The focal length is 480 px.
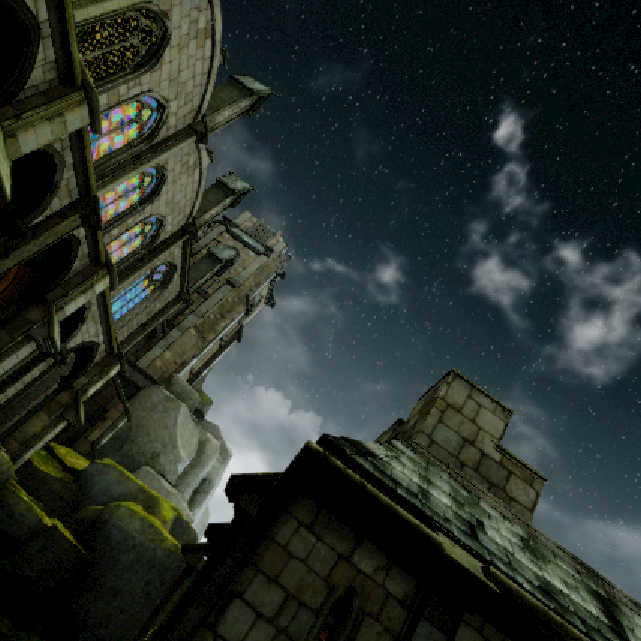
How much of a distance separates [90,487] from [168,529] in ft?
11.5

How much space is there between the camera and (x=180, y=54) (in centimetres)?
1727

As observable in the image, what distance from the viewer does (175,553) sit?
1591 cm

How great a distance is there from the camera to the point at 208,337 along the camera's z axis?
33.3 metres

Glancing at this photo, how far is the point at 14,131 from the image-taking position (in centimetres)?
947

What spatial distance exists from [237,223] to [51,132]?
1153 inches

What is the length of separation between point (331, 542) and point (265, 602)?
914mm

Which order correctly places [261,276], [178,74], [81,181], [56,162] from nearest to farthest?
[56,162], [81,181], [178,74], [261,276]

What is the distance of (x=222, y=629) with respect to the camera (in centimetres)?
444

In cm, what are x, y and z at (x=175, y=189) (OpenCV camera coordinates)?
(-667, -600, 2234)

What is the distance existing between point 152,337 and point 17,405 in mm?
9844

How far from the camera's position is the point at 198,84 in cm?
1919

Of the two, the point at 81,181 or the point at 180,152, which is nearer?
the point at 81,181

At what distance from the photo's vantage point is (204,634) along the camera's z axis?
440cm

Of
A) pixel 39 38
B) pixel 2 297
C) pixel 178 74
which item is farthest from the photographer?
pixel 178 74

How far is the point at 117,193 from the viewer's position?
84.9 feet

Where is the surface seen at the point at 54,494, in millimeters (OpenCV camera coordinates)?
(-10075, 6656, 17819)

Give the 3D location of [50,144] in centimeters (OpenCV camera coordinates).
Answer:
(-618, -400, 1106)

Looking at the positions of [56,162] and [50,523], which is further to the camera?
[50,523]

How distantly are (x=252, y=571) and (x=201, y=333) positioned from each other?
28931 millimetres

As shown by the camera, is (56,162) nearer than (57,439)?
Yes

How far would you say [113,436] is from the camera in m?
25.9

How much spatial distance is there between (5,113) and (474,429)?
10.7 m
